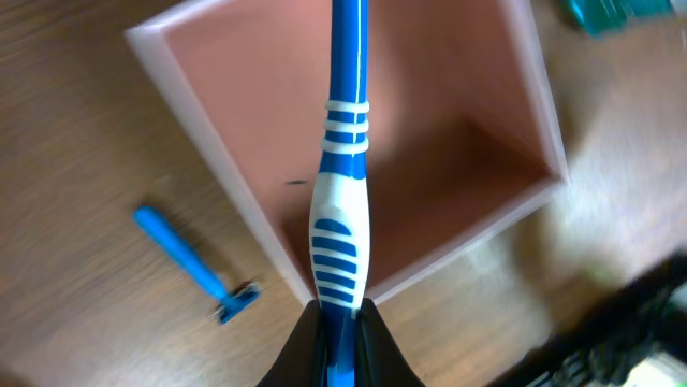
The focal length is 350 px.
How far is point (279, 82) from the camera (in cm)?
26.1
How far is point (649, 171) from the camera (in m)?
0.384
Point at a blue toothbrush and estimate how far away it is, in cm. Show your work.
Location: (339, 214)
Endpoints: (313, 193), (366, 193)
Size in the image = 366 - 313 = 53 px
Physical size ~ 1.1 cm
Depth = focal length * physical size / size in the image = 350 * 1.1 / 53 = 7.3 cm
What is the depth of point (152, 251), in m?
0.266
